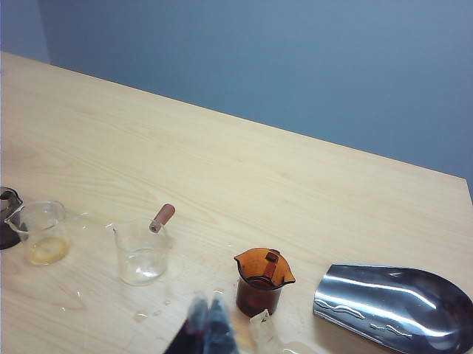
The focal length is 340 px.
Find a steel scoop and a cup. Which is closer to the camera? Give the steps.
Steel scoop: at (409, 310), depth: about 39.9 cm
Cup: at (142, 247), depth: about 46.5 cm
Comparison: 39.9 < 46.5
Closer to the camera: steel scoop
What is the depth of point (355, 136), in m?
0.757
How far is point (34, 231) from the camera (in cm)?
44.4
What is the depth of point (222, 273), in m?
0.444
